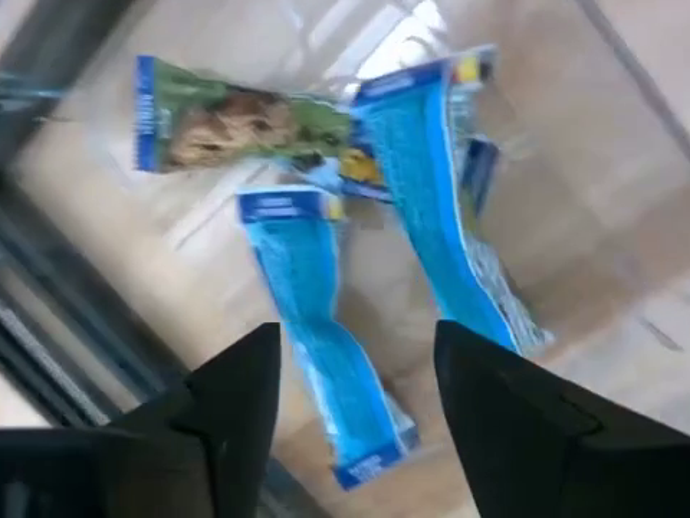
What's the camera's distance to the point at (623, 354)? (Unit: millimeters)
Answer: About 193 millimeters
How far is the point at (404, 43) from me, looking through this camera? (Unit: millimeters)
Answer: About 171 millimeters
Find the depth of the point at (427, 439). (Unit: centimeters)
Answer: About 22.0 centimeters
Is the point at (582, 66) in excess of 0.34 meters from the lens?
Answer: No
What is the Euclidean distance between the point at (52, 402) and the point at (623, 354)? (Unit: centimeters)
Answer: About 27.0 centimeters
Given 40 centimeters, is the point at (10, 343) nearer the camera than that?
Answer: Yes
